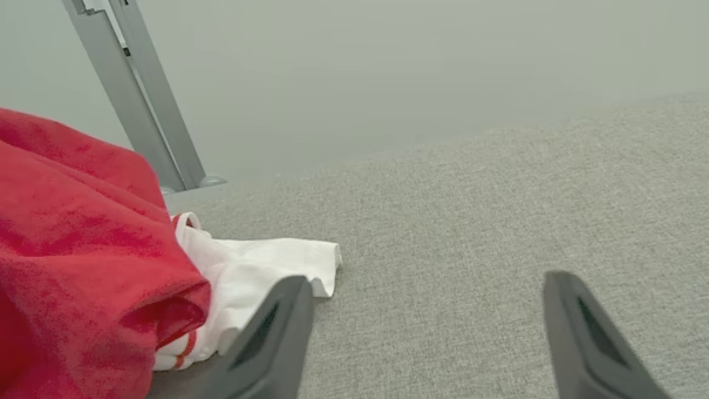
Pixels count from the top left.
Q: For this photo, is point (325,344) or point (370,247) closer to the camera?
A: Closer: point (325,344)
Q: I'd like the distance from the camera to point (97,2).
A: Approximately 27.3 inches.
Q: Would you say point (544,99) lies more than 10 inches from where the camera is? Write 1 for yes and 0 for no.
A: 1
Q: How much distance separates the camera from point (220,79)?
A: It's roughly 29.0 inches from the lens.
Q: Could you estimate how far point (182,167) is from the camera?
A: Its depth is about 31.1 inches.
